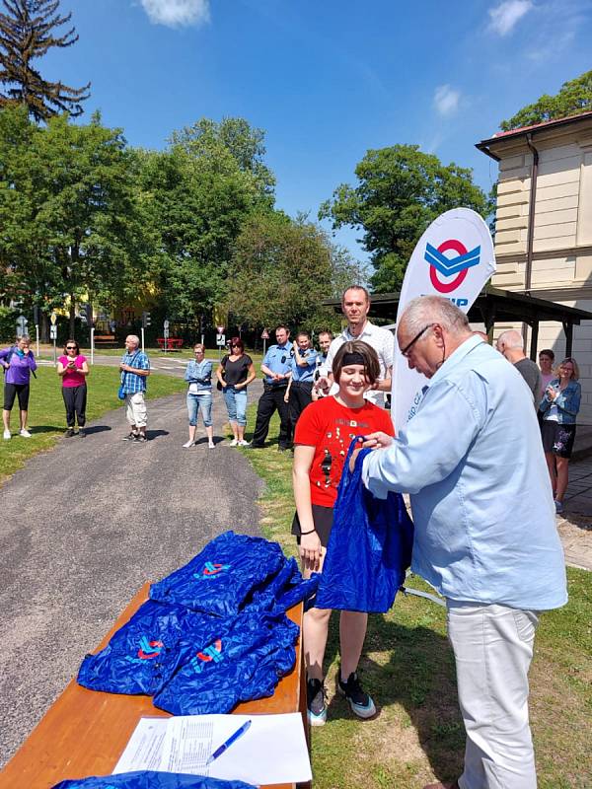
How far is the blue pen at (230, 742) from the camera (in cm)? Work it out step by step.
Opposite edges: (207, 763), (251, 721)
Actual size across the line of sight ≈ 20.9 cm
Apparent size = √((251 − 207)² + (763 − 721)²) = 61 px
Focal length ≈ 540 px
Distance = focal length × actual size / apparent size = 540 × 20.9 / 61 = 185.0 cm
